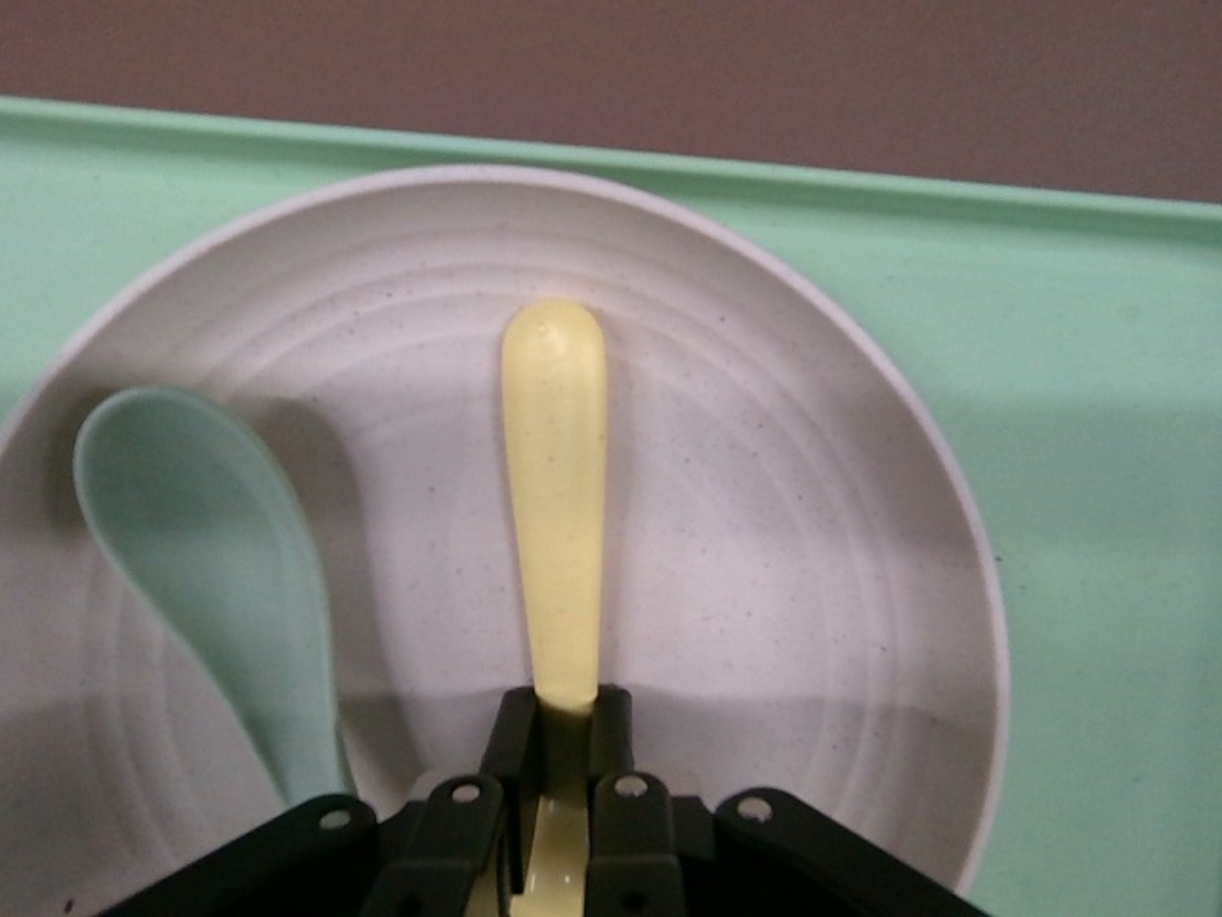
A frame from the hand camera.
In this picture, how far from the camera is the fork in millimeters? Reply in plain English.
Estimated at 141 mm.
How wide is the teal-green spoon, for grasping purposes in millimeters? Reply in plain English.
33 mm or so.
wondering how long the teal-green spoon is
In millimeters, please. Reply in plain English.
Roughly 73 mm at its longest.
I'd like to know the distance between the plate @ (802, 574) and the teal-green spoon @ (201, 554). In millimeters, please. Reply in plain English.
Looks like 123 mm.
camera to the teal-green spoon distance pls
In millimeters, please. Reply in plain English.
Close to 142 mm.
